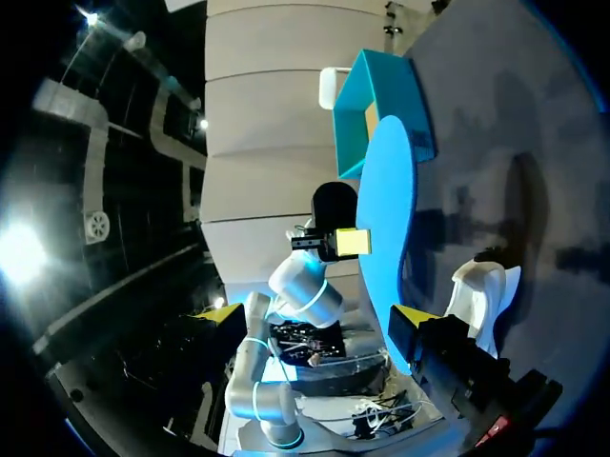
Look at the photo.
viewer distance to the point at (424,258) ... 0.5 m
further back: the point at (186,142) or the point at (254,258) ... the point at (186,142)
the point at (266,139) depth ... 1.7 m
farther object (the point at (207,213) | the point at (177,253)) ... the point at (177,253)
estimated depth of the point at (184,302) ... 4.3 m
